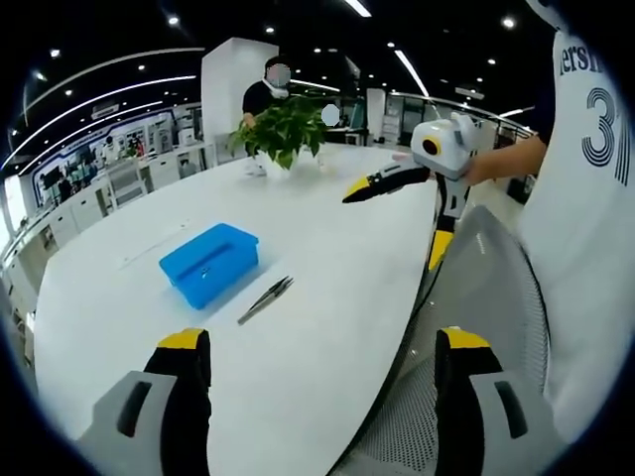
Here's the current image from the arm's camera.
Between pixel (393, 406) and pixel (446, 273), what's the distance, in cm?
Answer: 25.1
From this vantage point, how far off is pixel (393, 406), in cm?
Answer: 17.8
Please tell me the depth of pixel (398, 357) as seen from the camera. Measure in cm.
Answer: 24.0
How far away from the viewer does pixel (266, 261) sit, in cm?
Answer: 39.5
